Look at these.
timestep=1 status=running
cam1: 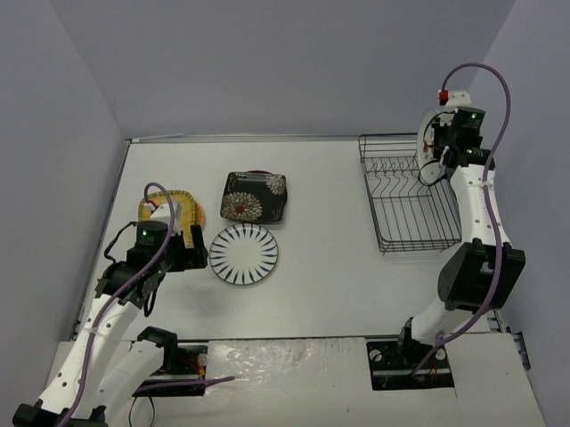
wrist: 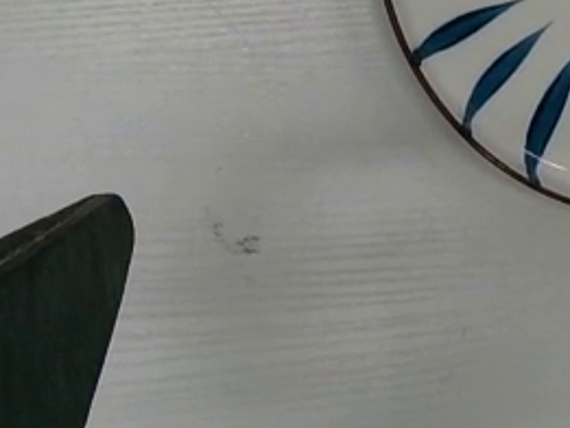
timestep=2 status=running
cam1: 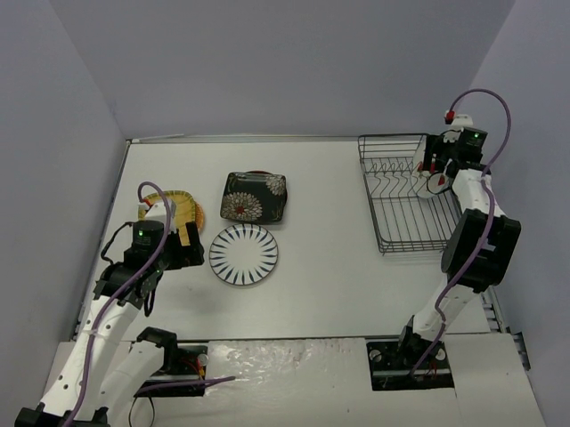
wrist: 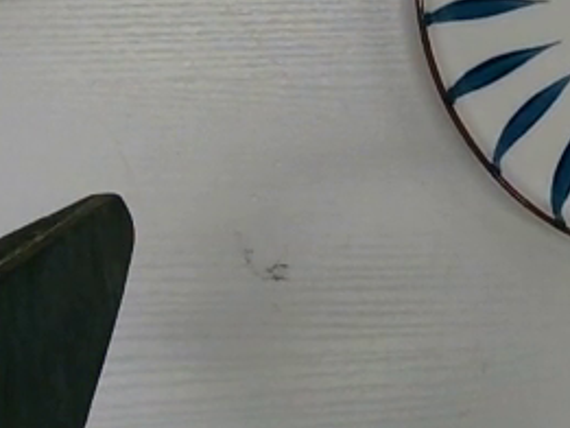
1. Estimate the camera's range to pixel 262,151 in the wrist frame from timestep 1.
roughly 29.2 cm
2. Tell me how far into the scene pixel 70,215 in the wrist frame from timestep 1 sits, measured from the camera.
roughly 13.9 cm
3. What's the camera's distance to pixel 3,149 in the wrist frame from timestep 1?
roughly 29.0 cm
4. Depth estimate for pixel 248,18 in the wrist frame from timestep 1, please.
roughly 28.4 cm
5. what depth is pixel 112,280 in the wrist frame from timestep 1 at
roughly 15.1 cm
